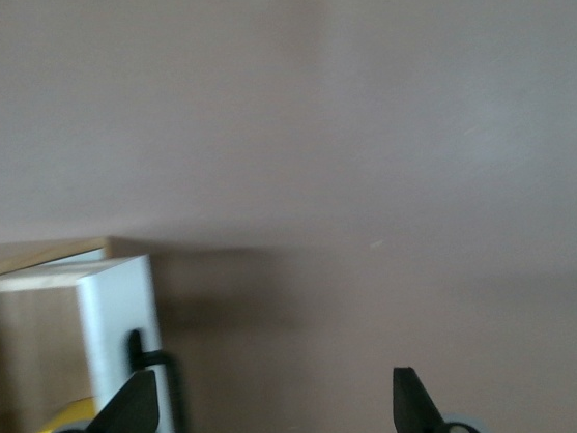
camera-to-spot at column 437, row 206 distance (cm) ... 43
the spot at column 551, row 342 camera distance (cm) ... 42
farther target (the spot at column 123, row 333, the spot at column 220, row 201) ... spot at column 220, row 201
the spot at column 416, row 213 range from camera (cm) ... 43
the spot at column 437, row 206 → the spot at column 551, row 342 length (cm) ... 20
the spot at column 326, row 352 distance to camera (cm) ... 46
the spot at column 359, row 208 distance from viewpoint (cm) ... 44
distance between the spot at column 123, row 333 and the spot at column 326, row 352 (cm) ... 23
